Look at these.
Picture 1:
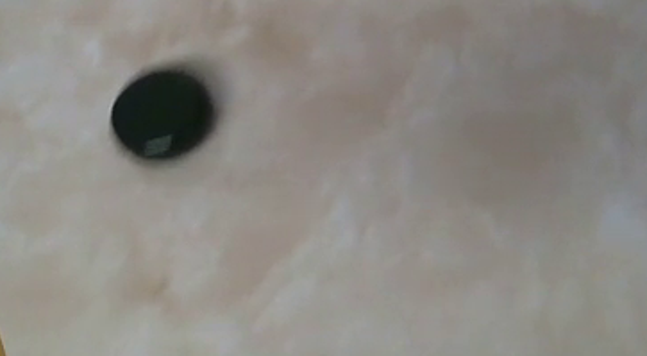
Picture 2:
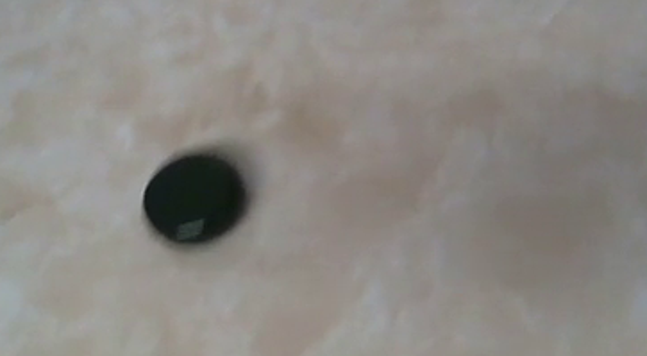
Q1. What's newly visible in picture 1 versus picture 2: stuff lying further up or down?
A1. down

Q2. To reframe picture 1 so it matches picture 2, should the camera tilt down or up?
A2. up

